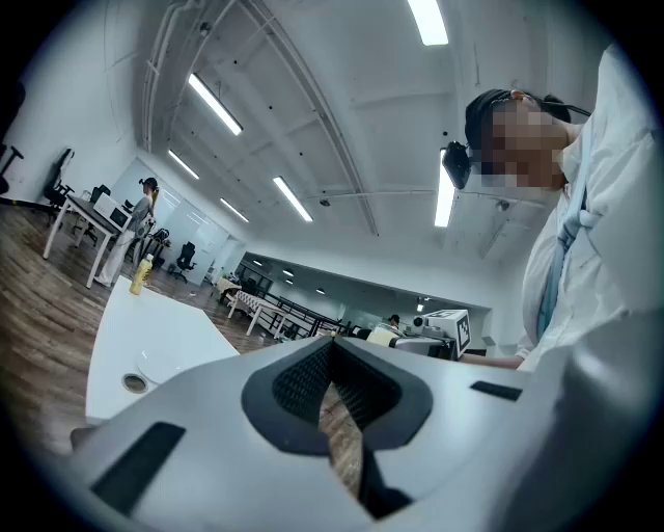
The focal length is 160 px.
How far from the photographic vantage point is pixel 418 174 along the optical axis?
1.891 metres

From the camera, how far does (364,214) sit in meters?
3.081

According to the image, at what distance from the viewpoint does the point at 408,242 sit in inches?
126.12

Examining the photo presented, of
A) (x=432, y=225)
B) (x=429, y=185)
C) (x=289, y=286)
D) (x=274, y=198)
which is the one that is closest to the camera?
(x=429, y=185)

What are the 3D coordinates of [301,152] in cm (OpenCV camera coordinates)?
(-56.1, -198.0, 239.5)

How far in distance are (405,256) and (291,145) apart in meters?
3.063

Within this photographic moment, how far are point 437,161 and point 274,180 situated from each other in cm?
240.8

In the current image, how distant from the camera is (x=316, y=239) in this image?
4336mm

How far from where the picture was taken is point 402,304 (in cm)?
442.4

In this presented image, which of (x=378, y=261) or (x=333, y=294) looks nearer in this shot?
(x=378, y=261)

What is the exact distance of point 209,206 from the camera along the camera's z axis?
410.3 cm

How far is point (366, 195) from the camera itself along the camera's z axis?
8.649 feet

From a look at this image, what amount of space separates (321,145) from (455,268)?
10.717 feet

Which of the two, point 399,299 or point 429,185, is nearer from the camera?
point 429,185

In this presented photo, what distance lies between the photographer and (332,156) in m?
2.270

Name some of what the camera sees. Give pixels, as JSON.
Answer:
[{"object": "dish", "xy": [151, 362]}]

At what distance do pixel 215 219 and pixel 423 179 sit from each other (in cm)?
574.3

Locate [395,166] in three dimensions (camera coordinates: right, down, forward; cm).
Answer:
(90.5, -140.9, 196.3)
